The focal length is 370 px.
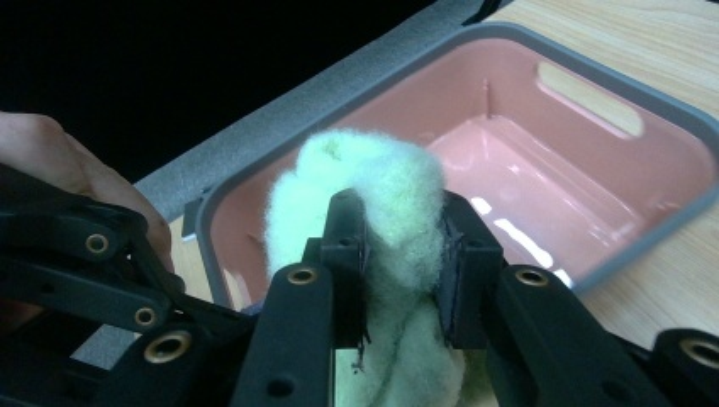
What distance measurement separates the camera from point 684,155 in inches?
7.66

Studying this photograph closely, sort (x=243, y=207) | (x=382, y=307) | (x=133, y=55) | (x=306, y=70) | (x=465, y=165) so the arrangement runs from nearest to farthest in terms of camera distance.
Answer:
(x=382, y=307) < (x=243, y=207) < (x=465, y=165) < (x=133, y=55) < (x=306, y=70)

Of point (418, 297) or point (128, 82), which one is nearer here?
point (418, 297)

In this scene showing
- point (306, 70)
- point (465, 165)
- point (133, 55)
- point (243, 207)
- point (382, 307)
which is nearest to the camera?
point (382, 307)

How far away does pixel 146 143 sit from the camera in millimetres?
1216

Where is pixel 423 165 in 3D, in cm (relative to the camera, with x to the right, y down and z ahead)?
(1.6, -0.9, 9.0)

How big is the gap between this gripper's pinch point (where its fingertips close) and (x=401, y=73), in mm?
194

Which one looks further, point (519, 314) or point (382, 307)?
point (382, 307)

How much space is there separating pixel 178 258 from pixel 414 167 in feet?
1.119

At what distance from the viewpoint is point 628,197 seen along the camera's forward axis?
9.73 inches

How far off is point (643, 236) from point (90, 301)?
20.2 cm

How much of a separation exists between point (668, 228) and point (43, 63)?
128.0 cm

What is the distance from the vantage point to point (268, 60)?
48.06 inches

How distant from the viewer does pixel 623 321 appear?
21.9 centimetres

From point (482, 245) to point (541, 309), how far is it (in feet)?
0.056

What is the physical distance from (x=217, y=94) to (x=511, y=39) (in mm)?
1146

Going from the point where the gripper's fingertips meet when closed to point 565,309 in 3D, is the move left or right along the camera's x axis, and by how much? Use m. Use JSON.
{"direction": "right", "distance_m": 0.025}

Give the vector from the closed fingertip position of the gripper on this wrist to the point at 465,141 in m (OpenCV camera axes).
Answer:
(0.085, -0.061, 0.212)

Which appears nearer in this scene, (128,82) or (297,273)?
(297,273)

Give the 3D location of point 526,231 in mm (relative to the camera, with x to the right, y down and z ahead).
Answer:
(121, 20, 265)

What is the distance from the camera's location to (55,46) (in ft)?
3.034

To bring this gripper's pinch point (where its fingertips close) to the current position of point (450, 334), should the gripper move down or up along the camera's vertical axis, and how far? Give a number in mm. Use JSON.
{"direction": "down", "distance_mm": 22}

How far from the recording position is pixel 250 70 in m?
1.215

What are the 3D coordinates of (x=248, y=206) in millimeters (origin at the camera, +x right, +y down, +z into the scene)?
(-86, 2, 286)

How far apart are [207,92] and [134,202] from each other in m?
1.202

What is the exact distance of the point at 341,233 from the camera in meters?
0.076

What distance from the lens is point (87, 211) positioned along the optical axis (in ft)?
0.310
